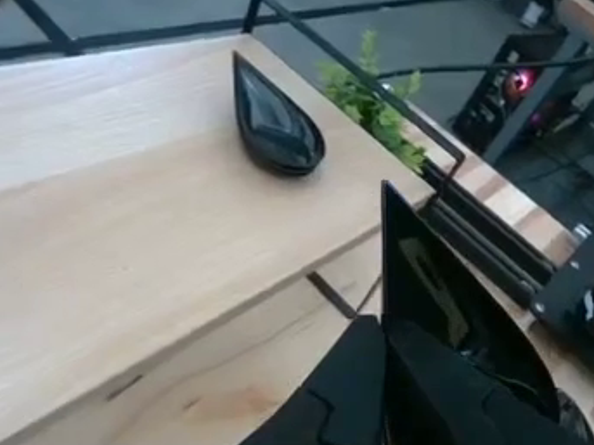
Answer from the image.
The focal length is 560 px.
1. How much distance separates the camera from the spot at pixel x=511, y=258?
I'd estimate 596mm.
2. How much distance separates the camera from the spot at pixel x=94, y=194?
I'd estimate 281mm.
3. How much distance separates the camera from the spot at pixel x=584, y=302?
I'd estimate 521mm.
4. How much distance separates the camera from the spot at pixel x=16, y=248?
I'd estimate 246mm.
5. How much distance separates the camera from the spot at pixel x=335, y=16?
I'd estimate 3291mm.
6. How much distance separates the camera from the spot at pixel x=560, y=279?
I'd estimate 541mm.
